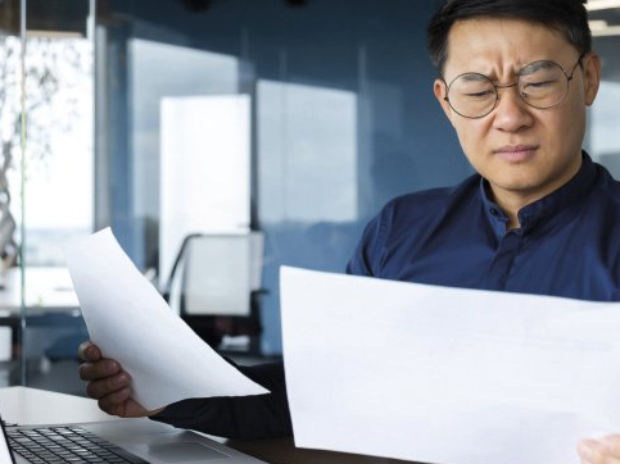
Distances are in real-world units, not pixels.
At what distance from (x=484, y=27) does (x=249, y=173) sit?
122 inches

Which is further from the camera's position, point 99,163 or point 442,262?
point 99,163

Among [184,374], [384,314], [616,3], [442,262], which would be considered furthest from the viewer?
[616,3]

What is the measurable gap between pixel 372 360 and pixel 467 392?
0.10m

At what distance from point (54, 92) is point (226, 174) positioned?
2.80ft

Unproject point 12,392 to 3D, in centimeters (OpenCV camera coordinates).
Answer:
(-62, 34, 210)

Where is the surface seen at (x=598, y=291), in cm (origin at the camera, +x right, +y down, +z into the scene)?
(45, 9, 158)

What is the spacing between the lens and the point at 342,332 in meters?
1.03

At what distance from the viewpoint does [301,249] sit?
4.63 m

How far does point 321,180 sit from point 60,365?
1.46 m

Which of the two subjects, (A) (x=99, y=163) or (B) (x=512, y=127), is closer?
(B) (x=512, y=127)

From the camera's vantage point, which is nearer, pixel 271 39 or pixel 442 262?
pixel 442 262

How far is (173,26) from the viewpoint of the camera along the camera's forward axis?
15.2 ft

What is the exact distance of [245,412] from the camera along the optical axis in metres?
1.51

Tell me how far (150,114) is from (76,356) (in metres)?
1.16

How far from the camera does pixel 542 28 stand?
154cm

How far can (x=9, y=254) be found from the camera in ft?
14.9

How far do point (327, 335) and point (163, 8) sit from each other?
386 cm

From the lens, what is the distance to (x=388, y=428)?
1.05 m

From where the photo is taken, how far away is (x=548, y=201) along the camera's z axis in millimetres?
1663

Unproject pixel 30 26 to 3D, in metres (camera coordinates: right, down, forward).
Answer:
(-1.24, -0.92, 4.47)

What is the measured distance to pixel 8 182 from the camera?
452 cm

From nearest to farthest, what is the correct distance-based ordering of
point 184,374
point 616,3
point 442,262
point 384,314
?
point 384,314 < point 184,374 < point 442,262 < point 616,3
